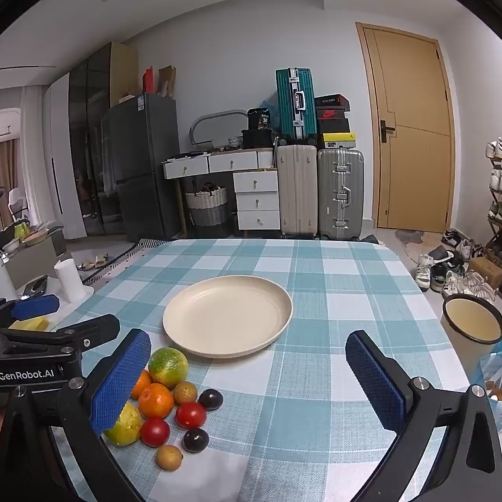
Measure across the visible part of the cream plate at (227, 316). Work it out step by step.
Physical size ≈ 19.6 cm
Edge pixels: (163, 316), (291, 316)
Size in pixels = 291 − 163 = 128 px
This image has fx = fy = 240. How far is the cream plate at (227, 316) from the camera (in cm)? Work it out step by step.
Depth = focal length × physical size ÷ size in pixels = 240 × 19.6 ÷ 128 = 36.8 cm
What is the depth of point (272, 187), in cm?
178.5
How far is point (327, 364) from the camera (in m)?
0.272
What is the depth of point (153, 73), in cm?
179.7
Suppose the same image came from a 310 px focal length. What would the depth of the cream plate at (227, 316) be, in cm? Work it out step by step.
Depth = focal length × physical size ÷ size in pixels = 310 × 19.6 ÷ 128 = 47.5 cm
